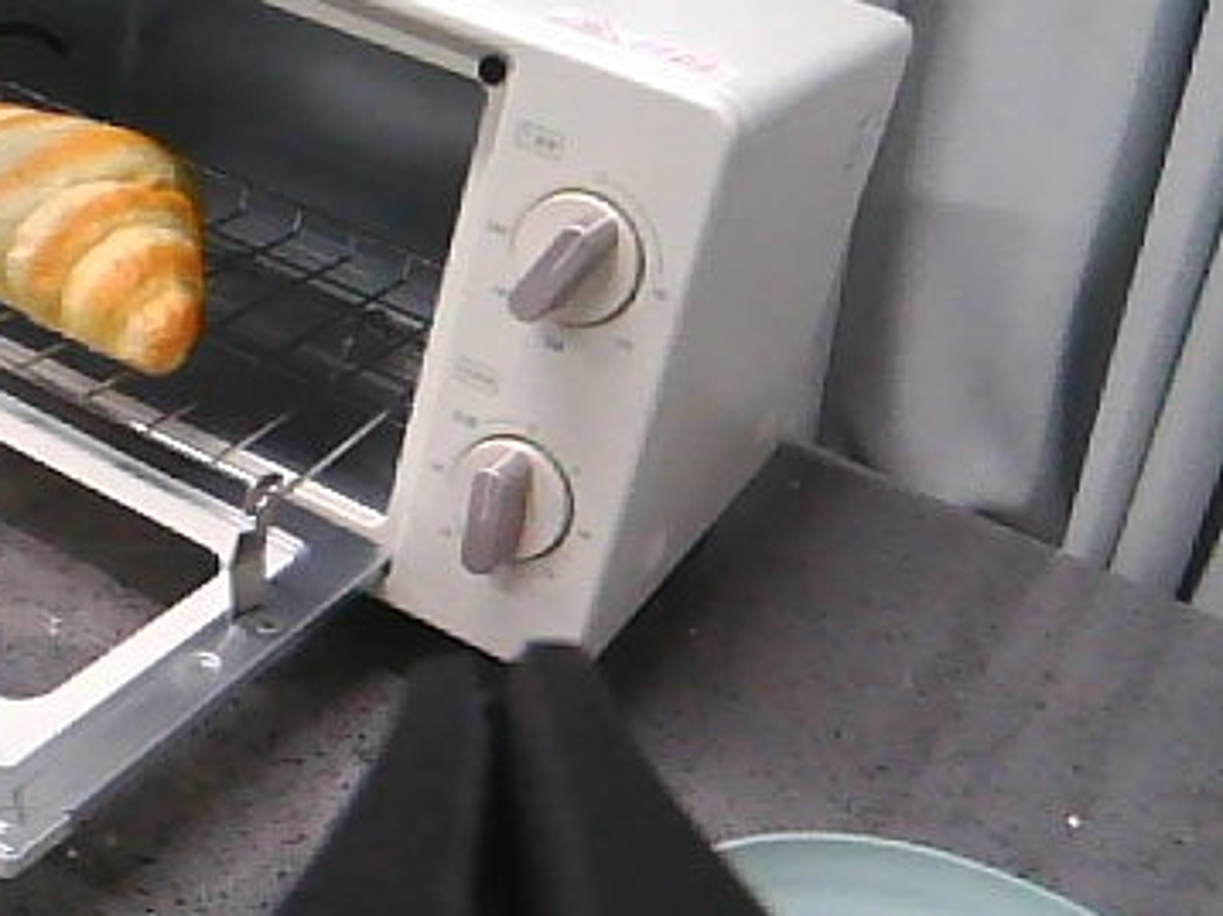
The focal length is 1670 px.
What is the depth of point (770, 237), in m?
0.495
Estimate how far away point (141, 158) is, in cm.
51.6
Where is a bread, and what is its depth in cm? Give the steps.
Position in the image: (70, 217)
Edge pixels: (21, 311), (108, 128)
Apparent size = sqrt((108 - 21)^2 + (311 - 128)^2) = 203 px
True size: about 6.3 cm
Distance = focal length * true size / apparent size = 1670 * 6.3 / 203 = 51.8 cm
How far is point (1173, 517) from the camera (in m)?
0.679
